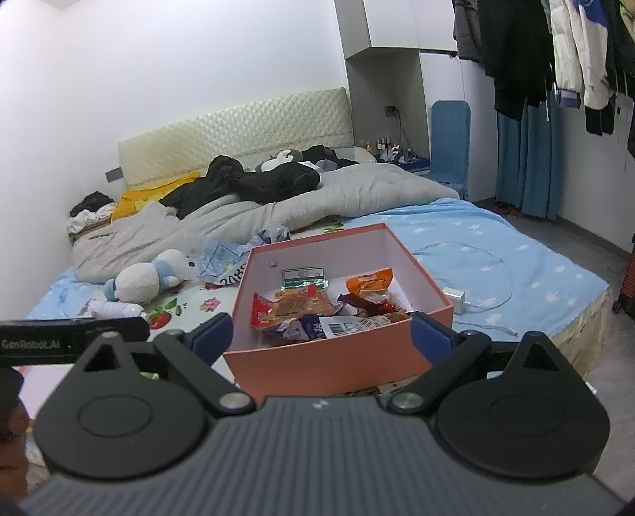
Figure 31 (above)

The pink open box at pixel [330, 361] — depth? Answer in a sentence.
The range from the camera to the pink open box at pixel [330, 361] is 14.0 inches.

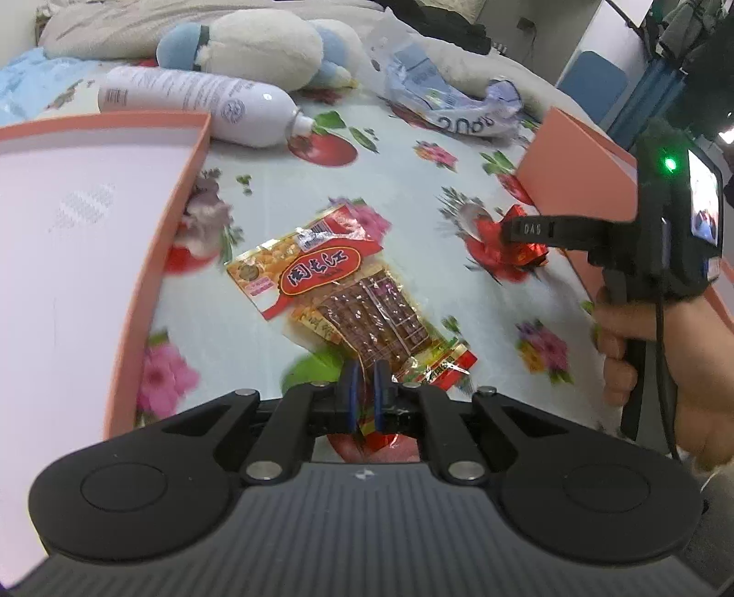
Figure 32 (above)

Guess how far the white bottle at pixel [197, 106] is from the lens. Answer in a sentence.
The depth of the white bottle at pixel [197, 106] is 9.4 inches.

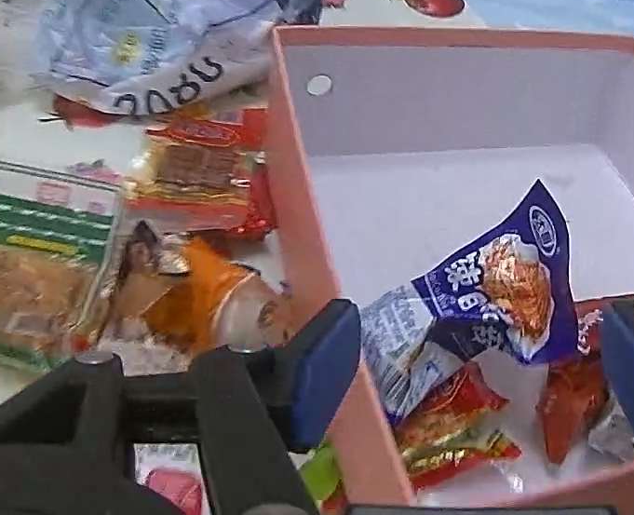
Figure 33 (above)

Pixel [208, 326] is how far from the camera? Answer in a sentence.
Pixel [208, 326] appears at a camera distance of 14.5 inches.

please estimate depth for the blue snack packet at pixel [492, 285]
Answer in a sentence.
The camera is separated from the blue snack packet at pixel [492, 285] by 15.4 inches.

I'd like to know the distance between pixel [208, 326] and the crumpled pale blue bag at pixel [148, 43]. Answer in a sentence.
The direct distance between pixel [208, 326] and the crumpled pale blue bag at pixel [148, 43] works out to 12.2 inches.

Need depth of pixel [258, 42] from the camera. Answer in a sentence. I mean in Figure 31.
From the lens, pixel [258, 42] is about 71.7 inches away.

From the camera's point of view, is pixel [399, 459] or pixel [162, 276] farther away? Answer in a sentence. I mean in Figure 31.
Seen from the camera, of pixel [162, 276] and pixel [399, 459] the further one is pixel [162, 276].

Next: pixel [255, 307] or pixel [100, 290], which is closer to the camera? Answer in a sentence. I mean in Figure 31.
Comparing pixel [255, 307] and pixel [100, 290], the smaller distance from the camera belongs to pixel [255, 307].

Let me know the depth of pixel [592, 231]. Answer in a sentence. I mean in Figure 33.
Along the camera's viewing axis, pixel [592, 231] is 20.5 inches out.

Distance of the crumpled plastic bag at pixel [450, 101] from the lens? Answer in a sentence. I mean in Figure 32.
The camera sees the crumpled plastic bag at pixel [450, 101] at a depth of 17.8 inches.

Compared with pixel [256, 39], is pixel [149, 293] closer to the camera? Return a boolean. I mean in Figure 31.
True

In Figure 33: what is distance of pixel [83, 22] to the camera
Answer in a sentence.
Pixel [83, 22] sits 21.9 inches from the camera.

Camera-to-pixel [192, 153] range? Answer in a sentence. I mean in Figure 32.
Relative to the camera, pixel [192, 153] sits at a depth of 7.9 inches.

